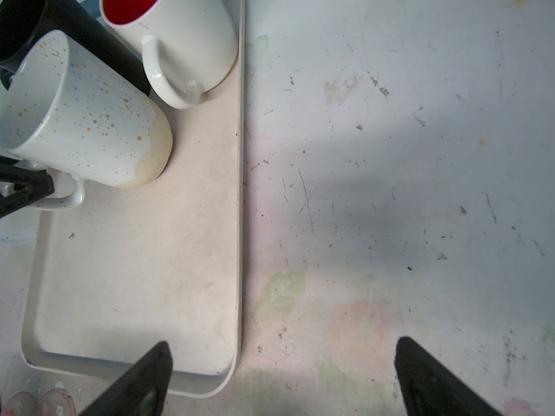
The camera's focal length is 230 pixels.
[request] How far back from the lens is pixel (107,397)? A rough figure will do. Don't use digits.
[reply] Six centimetres
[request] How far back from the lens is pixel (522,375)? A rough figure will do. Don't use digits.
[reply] Thirteen centimetres
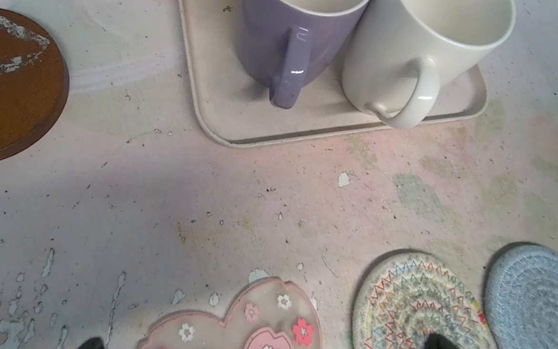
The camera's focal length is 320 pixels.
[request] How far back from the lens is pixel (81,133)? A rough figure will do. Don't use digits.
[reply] Twenty-two centimetres
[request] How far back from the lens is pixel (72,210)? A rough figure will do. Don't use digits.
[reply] Twenty-one centimetres
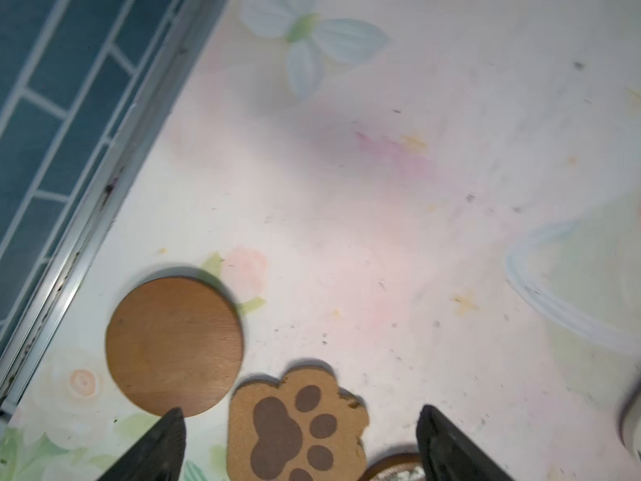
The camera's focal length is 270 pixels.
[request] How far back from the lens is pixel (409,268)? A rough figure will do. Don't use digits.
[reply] Twenty-four centimetres
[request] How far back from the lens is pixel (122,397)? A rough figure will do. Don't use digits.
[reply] Twenty-one centimetres
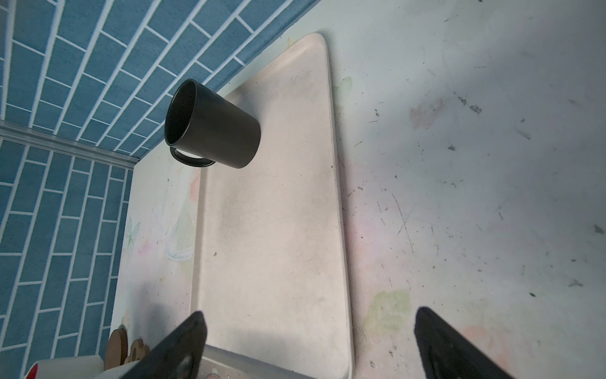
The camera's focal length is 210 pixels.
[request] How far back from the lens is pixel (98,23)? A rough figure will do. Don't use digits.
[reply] Thirty-four centimetres
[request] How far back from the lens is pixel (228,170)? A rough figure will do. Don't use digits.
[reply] Thirty-five centimetres
